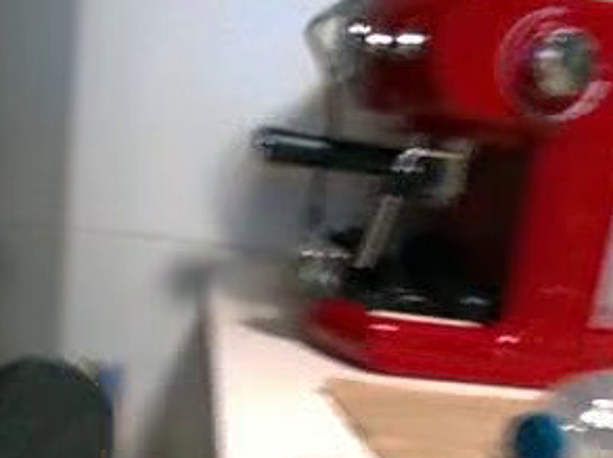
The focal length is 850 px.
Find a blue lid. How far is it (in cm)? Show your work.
Location: (538, 438)
Opposite edges: (511, 442), (563, 442)
Size in pixels = 563 − 511 = 52 px
Actual size ≈ 2.4 cm
Distance from the camera = focal length × actual size / size in pixels = 850 × 2.4 / 52 = 39.2 cm
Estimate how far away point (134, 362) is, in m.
0.823
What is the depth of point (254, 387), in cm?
53.6
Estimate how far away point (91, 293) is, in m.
0.799
